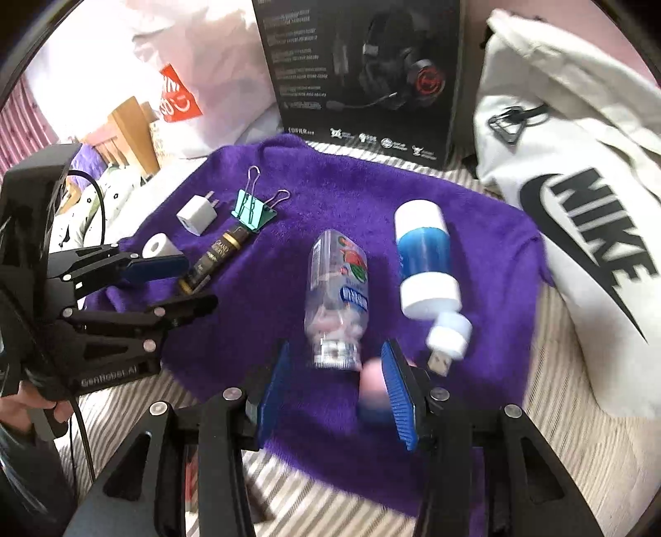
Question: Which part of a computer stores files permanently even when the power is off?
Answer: The hard drive or SSD

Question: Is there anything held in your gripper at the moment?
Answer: No, my gripper isn't holding anything.

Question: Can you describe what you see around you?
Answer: I see a purple cloth spread over a striped fabric surface, with several small items on it, including a clear bottle, a white and blue container and a teal binder clip. A black box with a headset pictured on it and white bags stand behind and beside the cloth. On the left, a person's hand is by another black gripper device.

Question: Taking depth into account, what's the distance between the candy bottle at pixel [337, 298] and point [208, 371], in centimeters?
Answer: About 10.7 cm

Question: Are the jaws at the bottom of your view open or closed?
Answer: They are open, with a clear gap between the two blue pads.

